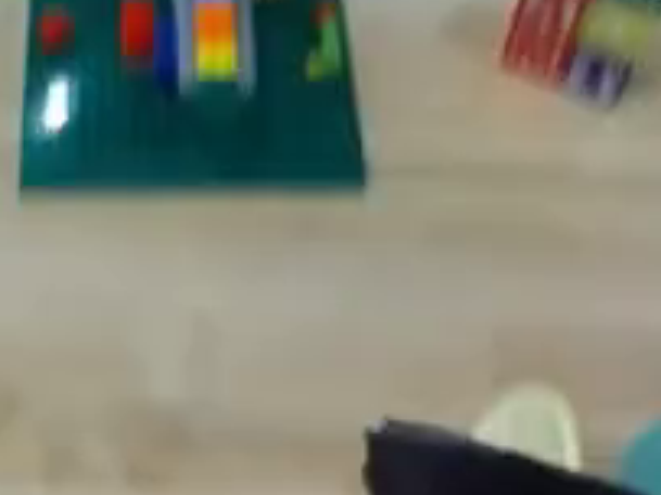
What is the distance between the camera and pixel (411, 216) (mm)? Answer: Around 561 mm.
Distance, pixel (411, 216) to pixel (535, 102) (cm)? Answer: approx 9.7 cm
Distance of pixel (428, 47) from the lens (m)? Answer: 0.630 m.
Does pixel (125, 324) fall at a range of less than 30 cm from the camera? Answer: no
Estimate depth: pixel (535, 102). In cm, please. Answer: The depth is 61.4 cm.
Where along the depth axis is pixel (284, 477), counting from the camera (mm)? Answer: Its depth is about 472 mm.
